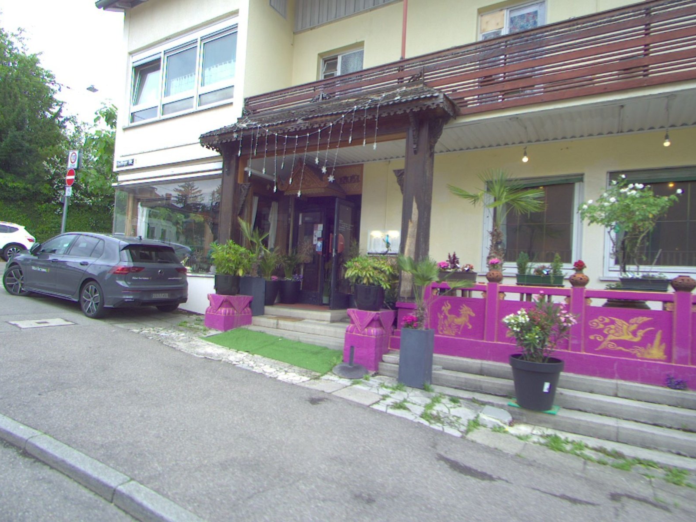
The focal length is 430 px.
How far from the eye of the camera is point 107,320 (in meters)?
7.57

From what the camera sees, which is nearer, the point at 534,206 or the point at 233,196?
the point at 534,206

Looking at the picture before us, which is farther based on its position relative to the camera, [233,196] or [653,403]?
[233,196]

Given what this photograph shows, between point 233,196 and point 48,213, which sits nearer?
point 233,196

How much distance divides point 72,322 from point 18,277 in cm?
285

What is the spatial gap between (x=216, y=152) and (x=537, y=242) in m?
7.88

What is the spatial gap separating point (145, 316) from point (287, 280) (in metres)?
2.89

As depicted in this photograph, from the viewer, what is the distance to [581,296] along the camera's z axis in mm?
5313

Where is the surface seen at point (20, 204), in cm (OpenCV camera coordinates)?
(-1524, -254, 1974)

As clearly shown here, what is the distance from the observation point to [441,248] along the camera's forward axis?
8028 millimetres

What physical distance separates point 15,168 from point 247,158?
17575mm

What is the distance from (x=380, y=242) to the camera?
8656 millimetres

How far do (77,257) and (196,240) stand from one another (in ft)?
61.3

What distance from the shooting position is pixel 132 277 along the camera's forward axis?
739 cm

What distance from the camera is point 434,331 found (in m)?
6.22

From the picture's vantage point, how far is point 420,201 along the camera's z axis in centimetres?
637

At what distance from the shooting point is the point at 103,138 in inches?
612

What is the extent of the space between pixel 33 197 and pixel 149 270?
16.9m

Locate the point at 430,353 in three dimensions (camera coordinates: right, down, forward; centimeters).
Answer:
(106, 114, 551)

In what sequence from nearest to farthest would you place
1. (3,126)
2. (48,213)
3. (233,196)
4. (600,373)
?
1. (600,373)
2. (233,196)
3. (3,126)
4. (48,213)

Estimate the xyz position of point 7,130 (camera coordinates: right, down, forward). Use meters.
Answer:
(-14.96, -5.49, 18.73)

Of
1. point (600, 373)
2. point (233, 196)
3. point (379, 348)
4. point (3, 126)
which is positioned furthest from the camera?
point (3, 126)

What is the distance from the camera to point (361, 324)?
6.12 metres
